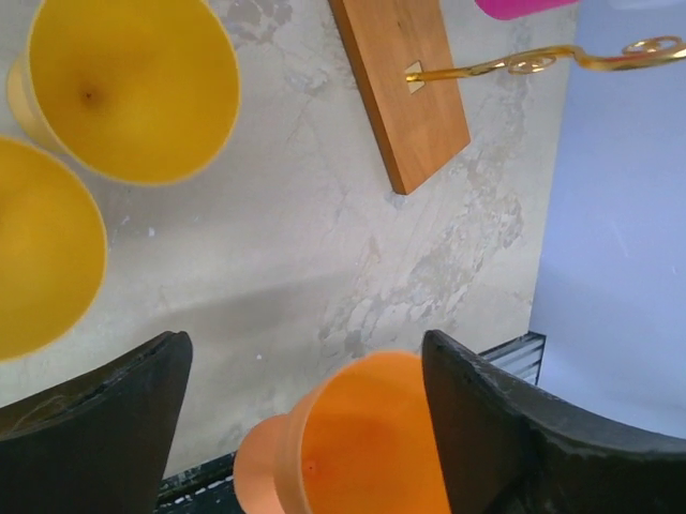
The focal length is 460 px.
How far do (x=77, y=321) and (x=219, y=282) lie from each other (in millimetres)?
222

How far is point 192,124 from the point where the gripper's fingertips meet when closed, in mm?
134

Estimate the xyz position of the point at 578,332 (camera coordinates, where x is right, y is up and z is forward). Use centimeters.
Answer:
(38.7, -12.4, 76.5)

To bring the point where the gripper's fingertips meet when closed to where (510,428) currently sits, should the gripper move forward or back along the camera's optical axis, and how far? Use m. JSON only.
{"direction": "back", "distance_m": 0.069}

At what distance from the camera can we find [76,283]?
0.195 meters

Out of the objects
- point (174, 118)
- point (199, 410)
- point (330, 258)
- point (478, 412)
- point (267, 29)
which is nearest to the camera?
point (478, 412)

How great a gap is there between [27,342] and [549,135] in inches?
28.20

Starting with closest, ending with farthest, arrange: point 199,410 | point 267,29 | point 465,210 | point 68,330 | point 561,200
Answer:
point 68,330, point 267,29, point 199,410, point 465,210, point 561,200

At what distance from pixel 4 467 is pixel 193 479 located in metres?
0.427

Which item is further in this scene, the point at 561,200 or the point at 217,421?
the point at 561,200

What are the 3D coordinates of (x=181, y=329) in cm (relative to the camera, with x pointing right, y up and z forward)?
(-13.9, -6.2, 39.1)

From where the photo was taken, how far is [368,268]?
1.702 feet

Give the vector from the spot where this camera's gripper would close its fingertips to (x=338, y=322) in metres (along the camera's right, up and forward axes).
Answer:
(0.007, -0.046, 0.360)

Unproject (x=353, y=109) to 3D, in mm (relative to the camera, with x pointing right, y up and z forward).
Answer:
(10, 145, 456)

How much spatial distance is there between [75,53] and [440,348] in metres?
0.237

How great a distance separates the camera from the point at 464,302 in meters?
0.656

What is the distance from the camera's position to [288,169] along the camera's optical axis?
42.5 centimetres

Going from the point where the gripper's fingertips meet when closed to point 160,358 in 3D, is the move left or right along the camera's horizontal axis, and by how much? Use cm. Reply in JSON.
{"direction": "left", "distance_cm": 3.5}

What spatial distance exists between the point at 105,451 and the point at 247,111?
0.339 m

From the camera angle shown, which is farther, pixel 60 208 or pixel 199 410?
pixel 199 410

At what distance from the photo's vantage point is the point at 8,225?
0.239m

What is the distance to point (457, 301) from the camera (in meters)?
0.645

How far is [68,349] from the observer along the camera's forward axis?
335 mm

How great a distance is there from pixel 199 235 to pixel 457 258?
1.194 feet

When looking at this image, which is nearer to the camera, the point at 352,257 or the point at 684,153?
the point at 352,257

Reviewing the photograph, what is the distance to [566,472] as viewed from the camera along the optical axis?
6.1cm

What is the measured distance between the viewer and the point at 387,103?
0.455 metres
